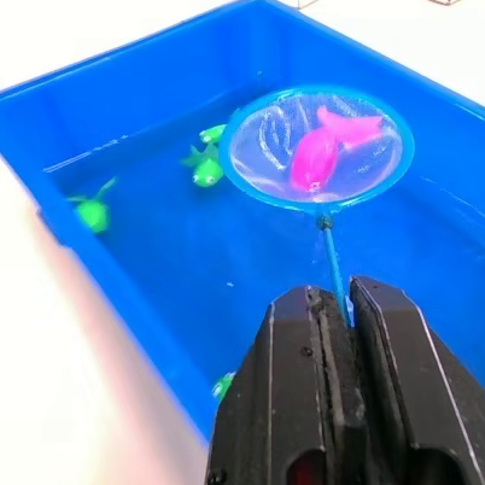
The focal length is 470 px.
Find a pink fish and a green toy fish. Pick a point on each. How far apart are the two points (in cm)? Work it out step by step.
Pink fish: at (354, 130), depth ≈ 18.5 cm
Green toy fish: at (93, 205), depth ≈ 27.6 cm
Difference in the image plane ≈ 14.5 cm
Depth difference = 27.6 - 18.5 = 9.1 cm
Straight-line distance = √(difference in the image plane² + depth difference²) = √(14.5² + 9.1²) = 17.1 cm
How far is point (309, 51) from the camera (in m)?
0.31
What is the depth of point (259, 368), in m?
0.07
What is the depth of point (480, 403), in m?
0.06
